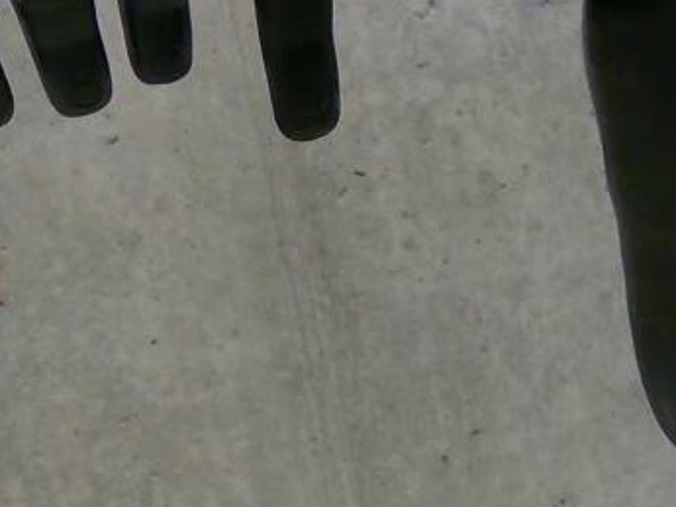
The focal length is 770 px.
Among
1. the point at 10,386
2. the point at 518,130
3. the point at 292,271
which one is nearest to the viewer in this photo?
the point at 10,386

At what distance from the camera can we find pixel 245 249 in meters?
0.663

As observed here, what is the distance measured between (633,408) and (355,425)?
30.1cm

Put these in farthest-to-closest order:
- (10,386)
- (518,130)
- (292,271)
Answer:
(518,130), (292,271), (10,386)

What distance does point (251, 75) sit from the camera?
682 millimetres

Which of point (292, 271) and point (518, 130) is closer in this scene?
point (292, 271)

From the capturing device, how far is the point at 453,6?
2.491 ft

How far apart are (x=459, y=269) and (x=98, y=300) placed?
1.081ft

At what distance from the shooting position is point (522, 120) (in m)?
0.772

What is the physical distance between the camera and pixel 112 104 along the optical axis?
2.094 ft

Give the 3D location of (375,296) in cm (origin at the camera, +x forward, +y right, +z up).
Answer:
(69.9, 3.3, -4.0)

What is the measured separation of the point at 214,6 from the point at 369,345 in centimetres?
32.7

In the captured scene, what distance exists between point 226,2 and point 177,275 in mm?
243

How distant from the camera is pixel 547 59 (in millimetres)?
789

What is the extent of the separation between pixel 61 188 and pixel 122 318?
115 millimetres

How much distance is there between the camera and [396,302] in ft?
2.314

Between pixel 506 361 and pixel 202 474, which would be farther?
pixel 506 361

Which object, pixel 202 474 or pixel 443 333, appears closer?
pixel 202 474

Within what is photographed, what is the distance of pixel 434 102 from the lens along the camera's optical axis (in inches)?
29.16

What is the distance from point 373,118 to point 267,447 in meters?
0.312

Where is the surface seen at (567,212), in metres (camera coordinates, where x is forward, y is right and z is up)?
(0.778, 0.226, 0.040)

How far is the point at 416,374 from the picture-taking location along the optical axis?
0.704 m

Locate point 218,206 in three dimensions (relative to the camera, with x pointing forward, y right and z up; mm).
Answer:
(659, -103, 39)
